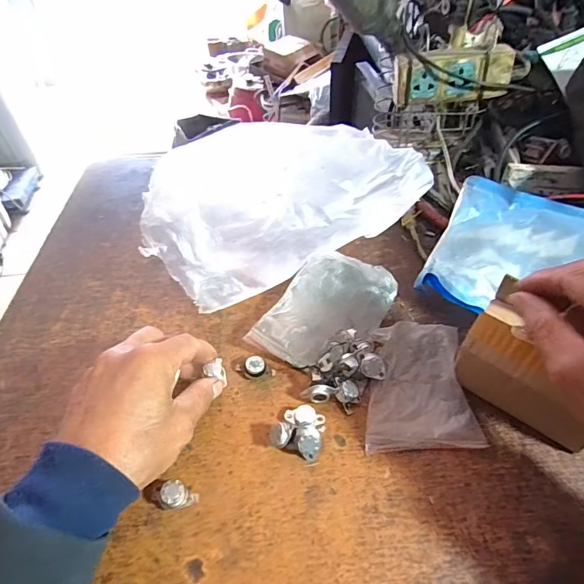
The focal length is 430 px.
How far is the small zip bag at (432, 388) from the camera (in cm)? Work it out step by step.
Edge pixels: (417, 322), (417, 449)
Actual size ≈ 10.4 cm
Size in the image = 449 - 322 = 127 px
Depth = focal length · actual size / size in the image = 430 · 10.4 / 127 = 35.2 cm
